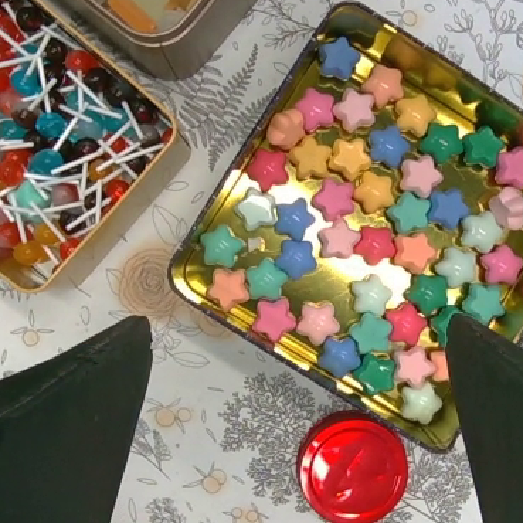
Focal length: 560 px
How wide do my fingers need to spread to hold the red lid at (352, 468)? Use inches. Just about 2.5in.
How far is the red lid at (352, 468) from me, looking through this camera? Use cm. Roughly 31.4cm from the viewpoint.
